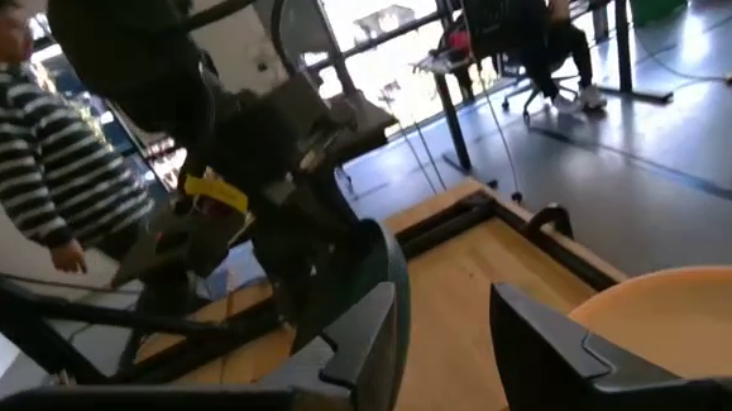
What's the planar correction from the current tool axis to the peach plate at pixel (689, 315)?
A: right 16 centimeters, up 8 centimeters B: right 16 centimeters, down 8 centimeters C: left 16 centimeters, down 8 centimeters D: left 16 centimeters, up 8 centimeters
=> B
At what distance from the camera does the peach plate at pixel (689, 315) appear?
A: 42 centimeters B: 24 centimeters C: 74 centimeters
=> B
